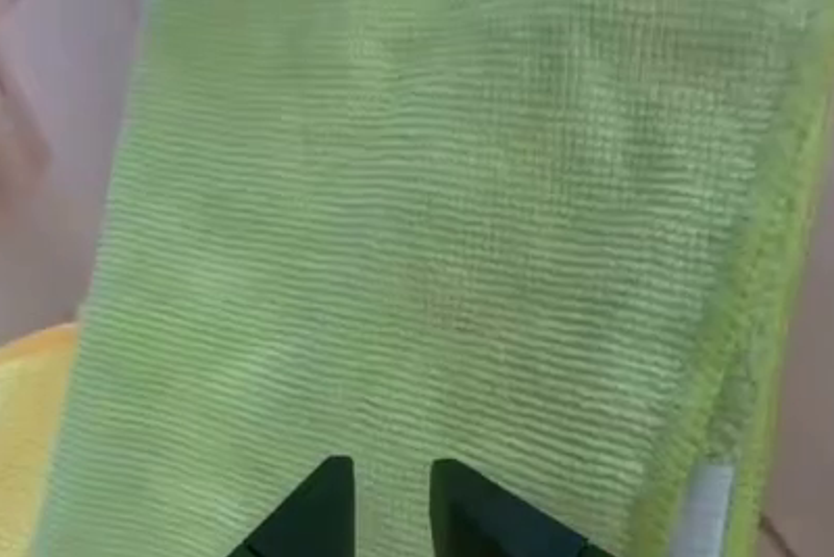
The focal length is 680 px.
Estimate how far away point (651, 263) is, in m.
0.114
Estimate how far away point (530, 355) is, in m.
0.123
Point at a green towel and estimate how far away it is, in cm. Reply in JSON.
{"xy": [461, 197], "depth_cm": 12.9}
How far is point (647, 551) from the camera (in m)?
0.113
